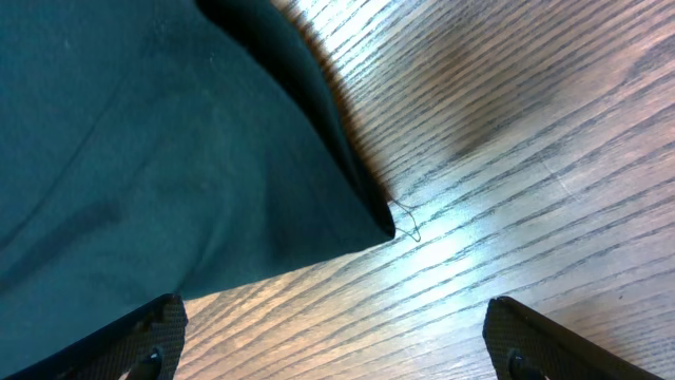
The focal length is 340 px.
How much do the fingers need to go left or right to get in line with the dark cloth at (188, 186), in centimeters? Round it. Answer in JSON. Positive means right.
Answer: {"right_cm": -7}
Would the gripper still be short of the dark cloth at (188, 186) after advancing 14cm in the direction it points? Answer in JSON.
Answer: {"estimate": false}
